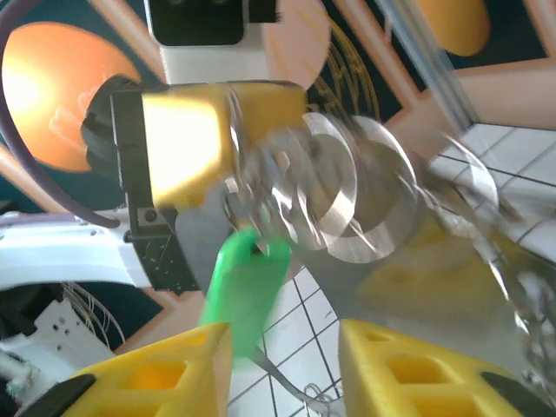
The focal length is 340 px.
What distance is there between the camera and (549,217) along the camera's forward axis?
432mm

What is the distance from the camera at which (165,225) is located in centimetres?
16.5

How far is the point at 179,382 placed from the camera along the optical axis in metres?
0.062

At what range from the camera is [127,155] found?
0.509 feet

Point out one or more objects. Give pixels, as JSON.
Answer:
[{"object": "green key", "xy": [246, 287]}]

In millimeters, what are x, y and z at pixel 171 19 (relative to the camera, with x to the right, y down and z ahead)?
(-46, -83, 147)

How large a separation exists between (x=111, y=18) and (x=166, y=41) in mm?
582

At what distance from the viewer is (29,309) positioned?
0.368m

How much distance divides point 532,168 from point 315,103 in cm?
39.6

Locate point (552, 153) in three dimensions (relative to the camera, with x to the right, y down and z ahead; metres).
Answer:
(0.410, -0.088, 0.507)

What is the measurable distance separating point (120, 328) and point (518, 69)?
93.9 centimetres

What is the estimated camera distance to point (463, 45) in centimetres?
61.4

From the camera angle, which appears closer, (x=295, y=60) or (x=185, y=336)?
(x=185, y=336)

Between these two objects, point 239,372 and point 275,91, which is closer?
point 275,91

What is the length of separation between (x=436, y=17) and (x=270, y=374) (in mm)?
691

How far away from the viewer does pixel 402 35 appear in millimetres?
679

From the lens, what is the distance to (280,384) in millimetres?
527

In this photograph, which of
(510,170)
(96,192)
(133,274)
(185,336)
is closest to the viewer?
(185,336)
